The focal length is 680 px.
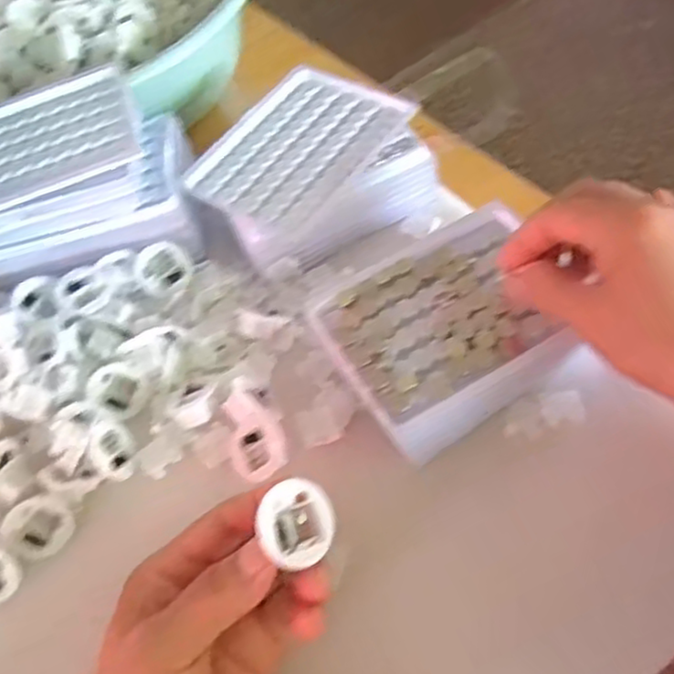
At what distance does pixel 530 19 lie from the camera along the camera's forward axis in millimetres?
1823

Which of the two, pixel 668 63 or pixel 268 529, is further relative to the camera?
pixel 668 63

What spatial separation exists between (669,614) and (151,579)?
22.8 centimetres

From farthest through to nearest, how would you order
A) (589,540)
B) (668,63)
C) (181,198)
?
(668,63) → (181,198) → (589,540)

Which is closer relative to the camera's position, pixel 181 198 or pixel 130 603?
pixel 130 603

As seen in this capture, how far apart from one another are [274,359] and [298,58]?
31.7cm

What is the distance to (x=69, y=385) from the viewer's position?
38.5 centimetres

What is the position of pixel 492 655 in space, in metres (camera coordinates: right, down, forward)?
(0.070, 0.143, 0.308)

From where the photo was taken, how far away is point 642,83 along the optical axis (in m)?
1.750

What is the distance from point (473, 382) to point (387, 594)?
107mm

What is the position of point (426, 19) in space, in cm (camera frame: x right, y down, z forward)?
(32.1, -114.6, 246.6)

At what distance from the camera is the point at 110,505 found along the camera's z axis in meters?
0.365

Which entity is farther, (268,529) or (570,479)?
(570,479)

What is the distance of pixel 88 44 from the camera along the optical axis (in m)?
0.479

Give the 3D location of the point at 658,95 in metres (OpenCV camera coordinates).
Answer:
(0.763, -0.574, 1.624)

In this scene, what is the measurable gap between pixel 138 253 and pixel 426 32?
93.47 inches

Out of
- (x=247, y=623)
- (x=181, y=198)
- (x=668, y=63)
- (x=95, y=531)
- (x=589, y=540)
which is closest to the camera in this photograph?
(x=247, y=623)

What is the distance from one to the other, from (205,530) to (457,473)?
128 millimetres

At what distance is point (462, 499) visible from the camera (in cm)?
33.7

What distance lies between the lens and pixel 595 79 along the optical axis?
5.904 ft

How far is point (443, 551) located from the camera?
1.070ft

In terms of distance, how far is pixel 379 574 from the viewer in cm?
31.9

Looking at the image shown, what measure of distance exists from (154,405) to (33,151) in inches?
6.36
